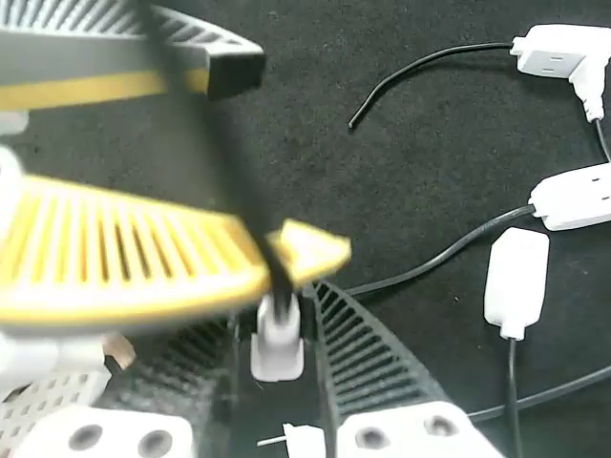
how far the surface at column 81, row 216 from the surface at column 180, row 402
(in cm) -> 4
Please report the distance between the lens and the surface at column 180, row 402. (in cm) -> 8
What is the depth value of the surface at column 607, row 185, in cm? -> 24
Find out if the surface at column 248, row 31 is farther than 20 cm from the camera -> Yes.
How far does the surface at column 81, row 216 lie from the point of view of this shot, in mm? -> 76
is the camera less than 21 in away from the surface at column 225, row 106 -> Yes.
